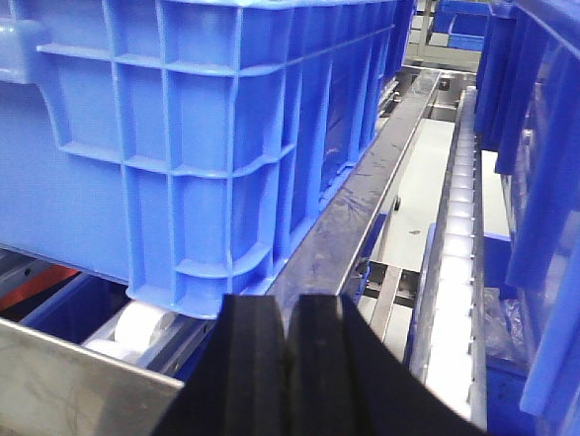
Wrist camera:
Q1. If you measured straight from the ribbed blue crate at (x=197, y=125) to pixel (x=464, y=405) with a ruler, what would you get?
A1. approx. 190 millimeters

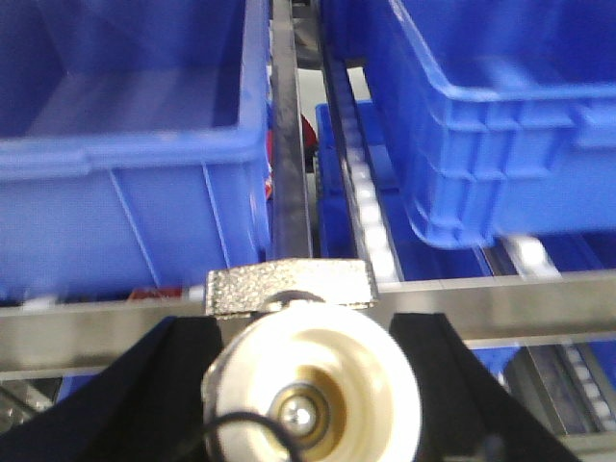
Q2. If you measured straight from pixel (x=70, y=251) to the silver handle at (x=290, y=287) with a ruler, what would you get?
A2. approx. 333 millimeters

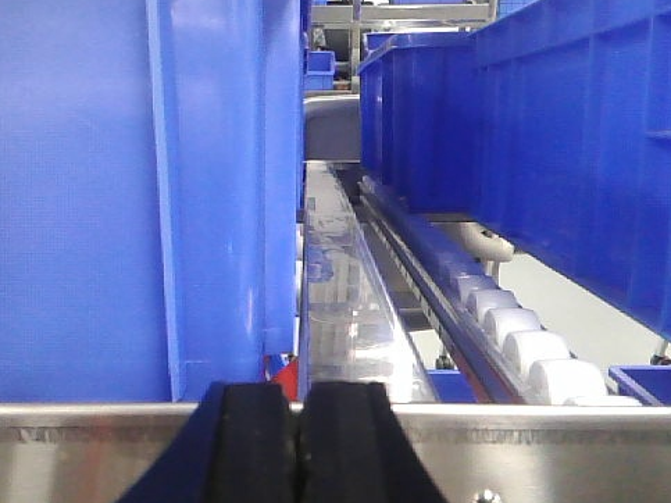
Q3. If you measured straight from pixel (x=104, y=116) to the blue crate wall at (x=64, y=167) with a ruler, what would you get?
A3. approx. 21 millimeters

